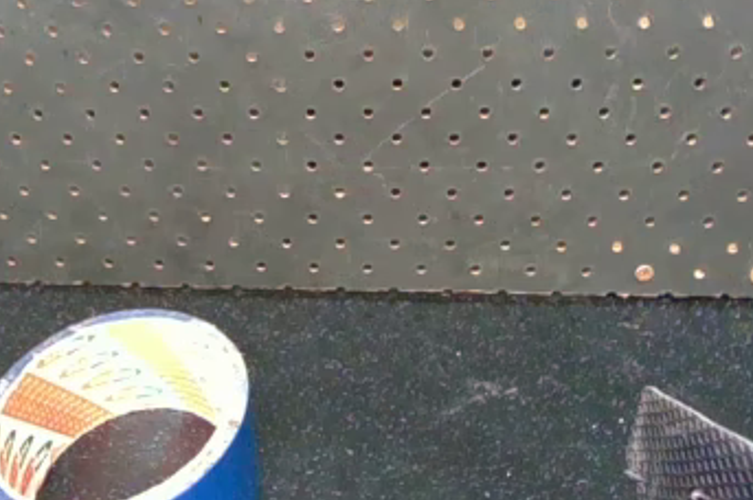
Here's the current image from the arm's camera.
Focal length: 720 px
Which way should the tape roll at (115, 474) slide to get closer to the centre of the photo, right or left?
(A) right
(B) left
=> (A) right
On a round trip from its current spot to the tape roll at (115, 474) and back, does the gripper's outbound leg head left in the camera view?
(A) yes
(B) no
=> (A) yes
